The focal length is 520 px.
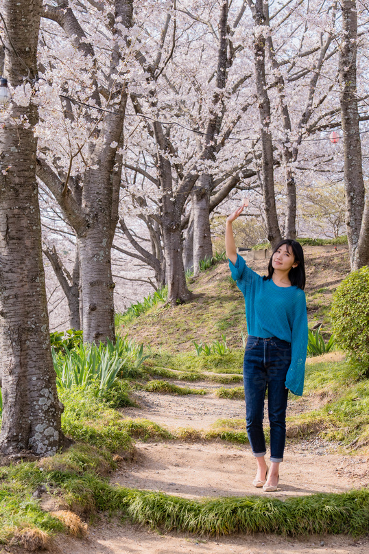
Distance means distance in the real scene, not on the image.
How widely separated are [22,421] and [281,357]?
1.86m

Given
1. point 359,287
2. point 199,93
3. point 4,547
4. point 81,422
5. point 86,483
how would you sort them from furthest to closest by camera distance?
1. point 199,93
2. point 359,287
3. point 81,422
4. point 86,483
5. point 4,547

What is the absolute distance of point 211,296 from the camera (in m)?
11.8

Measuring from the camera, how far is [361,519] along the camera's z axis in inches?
131

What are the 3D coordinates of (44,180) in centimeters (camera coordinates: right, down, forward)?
(-180, -124, 675)

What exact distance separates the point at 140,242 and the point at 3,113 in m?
22.0

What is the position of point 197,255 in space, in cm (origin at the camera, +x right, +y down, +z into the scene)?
(34, -56, 1389)

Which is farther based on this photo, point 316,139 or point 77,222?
point 316,139

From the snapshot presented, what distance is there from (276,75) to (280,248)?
659 centimetres

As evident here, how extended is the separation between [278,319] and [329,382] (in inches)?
107

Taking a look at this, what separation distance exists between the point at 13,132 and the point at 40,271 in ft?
3.29

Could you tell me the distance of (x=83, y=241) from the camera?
718 cm

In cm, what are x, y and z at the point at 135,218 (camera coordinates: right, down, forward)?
(-198, -235, 2119)

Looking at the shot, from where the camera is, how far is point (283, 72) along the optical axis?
1288 centimetres

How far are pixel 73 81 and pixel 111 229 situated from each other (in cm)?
209

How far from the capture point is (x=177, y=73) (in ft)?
45.8

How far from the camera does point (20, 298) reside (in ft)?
12.1

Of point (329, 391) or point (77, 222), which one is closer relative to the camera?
point (329, 391)

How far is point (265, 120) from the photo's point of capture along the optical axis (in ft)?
28.9

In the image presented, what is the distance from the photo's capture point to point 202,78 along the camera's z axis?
1511 centimetres

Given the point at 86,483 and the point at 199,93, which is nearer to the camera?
the point at 86,483

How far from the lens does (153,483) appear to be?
3.87m

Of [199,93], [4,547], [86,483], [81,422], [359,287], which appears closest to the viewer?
[4,547]
